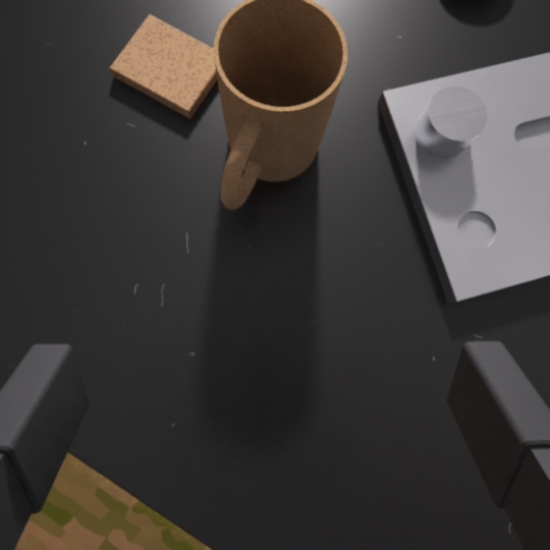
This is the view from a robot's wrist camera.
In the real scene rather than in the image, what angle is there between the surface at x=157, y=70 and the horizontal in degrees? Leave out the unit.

0

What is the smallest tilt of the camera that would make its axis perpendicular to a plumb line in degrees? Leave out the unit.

79

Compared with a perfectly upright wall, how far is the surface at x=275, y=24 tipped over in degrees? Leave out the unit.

0

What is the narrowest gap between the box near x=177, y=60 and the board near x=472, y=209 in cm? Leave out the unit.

11.8

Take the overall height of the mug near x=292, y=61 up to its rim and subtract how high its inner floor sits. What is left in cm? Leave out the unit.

9.2

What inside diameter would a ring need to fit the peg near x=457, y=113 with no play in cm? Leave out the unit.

4.0

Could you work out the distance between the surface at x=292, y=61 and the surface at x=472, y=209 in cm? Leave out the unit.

15.9

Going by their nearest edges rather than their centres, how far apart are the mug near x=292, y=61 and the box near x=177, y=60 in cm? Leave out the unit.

2.7

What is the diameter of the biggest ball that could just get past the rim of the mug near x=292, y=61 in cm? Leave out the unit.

6.6

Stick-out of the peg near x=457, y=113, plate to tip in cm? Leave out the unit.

2.6

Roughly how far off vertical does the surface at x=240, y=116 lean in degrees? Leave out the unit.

0

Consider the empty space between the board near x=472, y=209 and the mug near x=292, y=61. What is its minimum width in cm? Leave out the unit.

5.1

